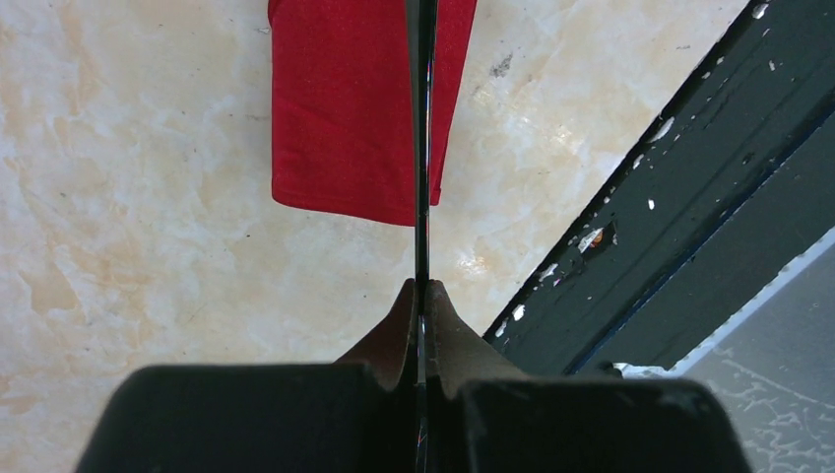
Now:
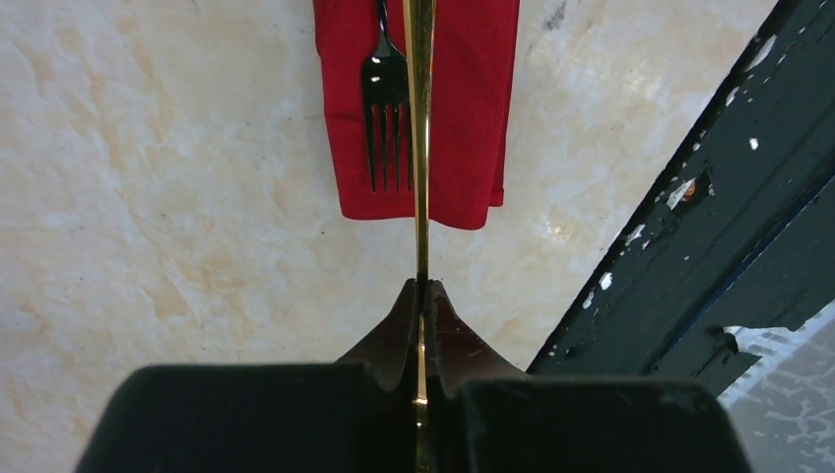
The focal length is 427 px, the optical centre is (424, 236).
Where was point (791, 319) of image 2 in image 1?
[666, 360]
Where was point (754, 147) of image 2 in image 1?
[651, 207]
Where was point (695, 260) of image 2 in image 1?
[596, 301]
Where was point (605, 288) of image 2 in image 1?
[517, 319]
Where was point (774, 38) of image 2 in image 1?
[672, 120]
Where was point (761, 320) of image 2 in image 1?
[643, 359]
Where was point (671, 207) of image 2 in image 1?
[580, 251]
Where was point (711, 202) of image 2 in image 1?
[614, 250]
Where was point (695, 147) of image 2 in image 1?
[605, 200]
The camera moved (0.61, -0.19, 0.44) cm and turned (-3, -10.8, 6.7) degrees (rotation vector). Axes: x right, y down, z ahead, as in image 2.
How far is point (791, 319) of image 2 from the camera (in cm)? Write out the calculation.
Same point in image 1: (666, 360)
Lens distortion: small
Corrected for the turn = (666, 360) rotated by (3, 10.8, -6.7) degrees = (796, 314)
Disparity in x = 796 - 791 = 5 px, too small to triangulate
Depth by eye: about 23.6 cm
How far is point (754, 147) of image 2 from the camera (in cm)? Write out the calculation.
Same point in image 1: (651, 207)
Lens distortion: small
Corrected for the turn = (651, 207) rotated by (3, 10.8, -6.7) degrees = (762, 144)
Disparity in x = 762 - 754 = 8 px, too small to triangulate
Depth by eye: about 19.3 cm
